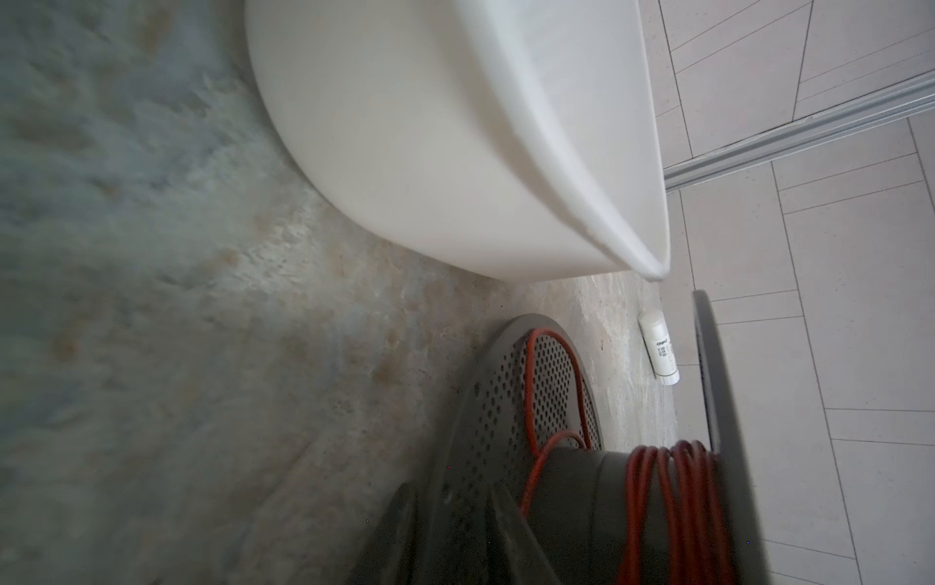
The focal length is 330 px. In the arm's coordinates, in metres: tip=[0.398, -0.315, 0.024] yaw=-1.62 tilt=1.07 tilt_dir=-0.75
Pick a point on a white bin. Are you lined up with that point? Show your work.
White bin: at (465, 120)
Spot straight below the gripper: (448, 500)
Error right in the picture ≈ -0.046 m (as if seen from straight overhead; perspective puts the point's pixel right of the landing spot)
Error up in the picture ≈ 0.063 m
Picture right, in the arm's axes = (cos(yaw), sin(yaw)) = (cos(-1.62), sin(-1.62)) = (-0.049, -0.999)
Picture up, in the arm's axes = (-sin(yaw), cos(yaw)) = (0.999, -0.049)
Move = error right × picture right + error up × picture up = -0.046 × (-0.049, -0.999) + 0.063 × (0.999, -0.049) = (0.065, 0.043) m
Goal = tip + move = (0.398, -0.315) + (0.065, 0.043) = (0.463, -0.272) m
Length of the move = √(0.065² + 0.043²) = 0.078 m
Lined up (within 0.02 m)? 0.078 ≥ 0.02, so no
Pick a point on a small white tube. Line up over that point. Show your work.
Small white tube: at (654, 327)
Spot straight below the gripper: (448, 500)
Error right in the picture ≈ 0.339 m
Error up in the picture ≈ 0.103 m
Picture right, in the arm's axes = (cos(yaw), sin(yaw)) = (cos(-1.62), sin(-1.62)) = (-0.049, -0.999)
Picture up, in the arm's axes = (-sin(yaw), cos(yaw)) = (0.999, -0.049)
Move = error right × picture right + error up × picture up = 0.339 × (-0.049, -0.999) + 0.103 × (0.999, -0.049) = (0.086, -0.344) m
Goal = tip + move = (0.398, -0.315) + (0.086, -0.344) = (0.484, -0.659) m
Length of the move = √(0.086² + (-0.344)²) = 0.355 m
Lined up already (within 0.02 m)? 0.355 ≥ 0.02, so no
